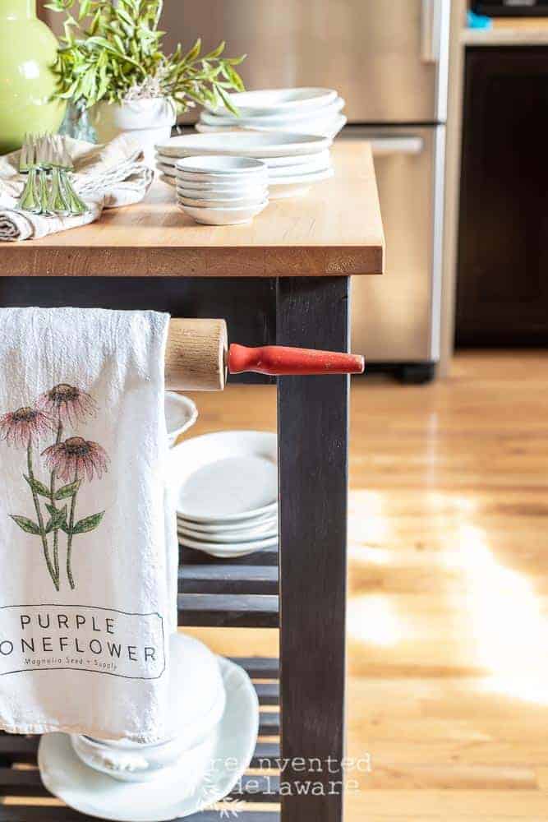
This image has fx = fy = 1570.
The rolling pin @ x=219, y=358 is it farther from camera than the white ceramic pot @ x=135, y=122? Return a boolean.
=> False
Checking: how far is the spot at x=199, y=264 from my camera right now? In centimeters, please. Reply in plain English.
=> Looking through the camera, the spot at x=199, y=264 is about 159.7 cm away.
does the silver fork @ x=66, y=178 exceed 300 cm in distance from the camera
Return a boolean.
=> False
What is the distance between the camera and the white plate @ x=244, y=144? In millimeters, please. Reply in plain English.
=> The white plate @ x=244, y=144 lies at roughly 1858 mm from the camera.
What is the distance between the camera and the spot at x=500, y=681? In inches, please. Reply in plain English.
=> The camera is separated from the spot at x=500, y=681 by 100.6 in.
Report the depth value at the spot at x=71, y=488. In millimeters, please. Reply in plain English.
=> The camera is separated from the spot at x=71, y=488 by 1584 mm.
